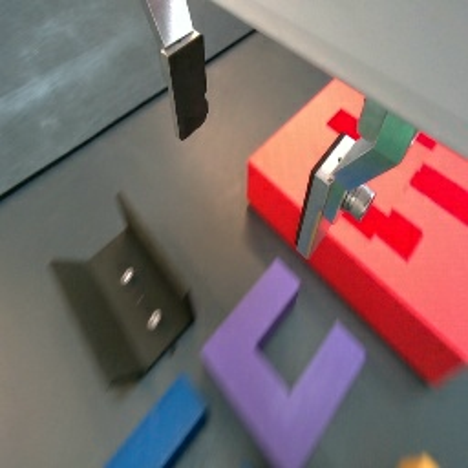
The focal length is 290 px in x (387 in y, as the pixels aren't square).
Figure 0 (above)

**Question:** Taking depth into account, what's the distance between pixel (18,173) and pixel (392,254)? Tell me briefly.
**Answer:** Roughly 43.8 cm.

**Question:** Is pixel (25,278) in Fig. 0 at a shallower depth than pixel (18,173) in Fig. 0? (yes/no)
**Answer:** yes

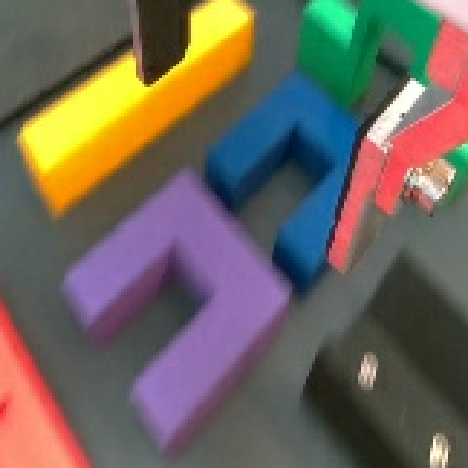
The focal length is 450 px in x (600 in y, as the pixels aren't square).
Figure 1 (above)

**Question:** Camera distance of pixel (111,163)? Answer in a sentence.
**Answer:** It's roughly 34.0 cm from the lens.

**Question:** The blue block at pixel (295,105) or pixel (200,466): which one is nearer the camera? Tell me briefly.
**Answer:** Pixel (200,466), by the look of it.

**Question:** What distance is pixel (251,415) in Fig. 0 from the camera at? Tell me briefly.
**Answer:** 21.7 cm, roughly.

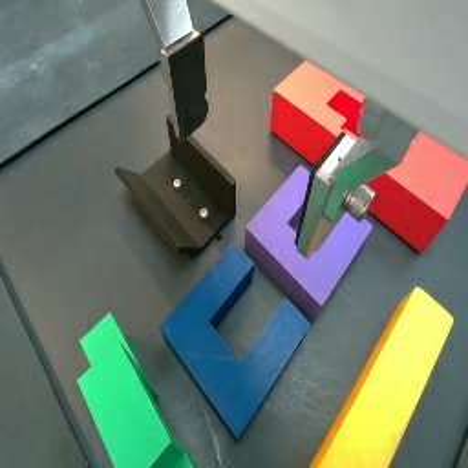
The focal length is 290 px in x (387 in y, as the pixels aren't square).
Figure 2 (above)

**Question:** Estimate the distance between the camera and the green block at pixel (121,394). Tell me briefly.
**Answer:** 17.3 cm, roughly.

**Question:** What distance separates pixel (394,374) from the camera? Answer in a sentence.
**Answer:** Pixel (394,374) sits about 23.7 cm away.

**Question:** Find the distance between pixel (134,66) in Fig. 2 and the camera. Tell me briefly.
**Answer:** Looks like 46.5 cm.

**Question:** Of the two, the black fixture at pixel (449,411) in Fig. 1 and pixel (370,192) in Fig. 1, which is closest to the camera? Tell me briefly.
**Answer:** Looks like pixel (370,192) in Fig. 1.

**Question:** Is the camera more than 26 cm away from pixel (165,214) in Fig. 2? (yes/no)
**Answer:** yes

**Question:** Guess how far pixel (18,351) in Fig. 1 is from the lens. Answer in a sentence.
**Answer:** The depth is 22.5 cm.

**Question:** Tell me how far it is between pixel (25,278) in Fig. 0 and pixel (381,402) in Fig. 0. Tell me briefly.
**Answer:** Close to 37.1 cm.

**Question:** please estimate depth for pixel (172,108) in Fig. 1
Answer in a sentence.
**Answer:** The camera is 36.1 cm from pixel (172,108) in Fig. 1.

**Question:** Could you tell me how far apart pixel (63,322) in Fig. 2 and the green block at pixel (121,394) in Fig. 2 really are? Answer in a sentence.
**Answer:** They're about 16.3 cm apart.

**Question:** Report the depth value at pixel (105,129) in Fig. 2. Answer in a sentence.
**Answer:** The camera is 42.0 cm from pixel (105,129) in Fig. 2.

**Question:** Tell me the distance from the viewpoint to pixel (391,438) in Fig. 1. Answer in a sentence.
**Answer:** I'd estimate 22.4 cm.

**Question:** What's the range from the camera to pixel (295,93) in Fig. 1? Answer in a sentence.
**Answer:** The depth is 34.9 cm.

